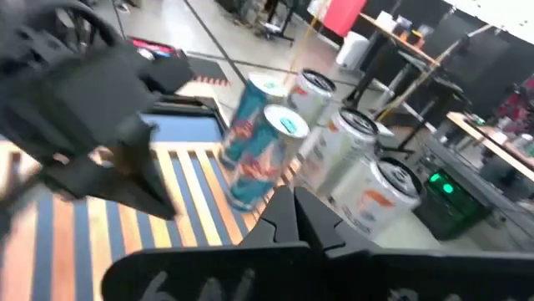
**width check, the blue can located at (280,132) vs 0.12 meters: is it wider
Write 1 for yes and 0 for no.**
0

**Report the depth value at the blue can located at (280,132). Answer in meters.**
0.282 meters.

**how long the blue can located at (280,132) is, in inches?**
5.6 inches.

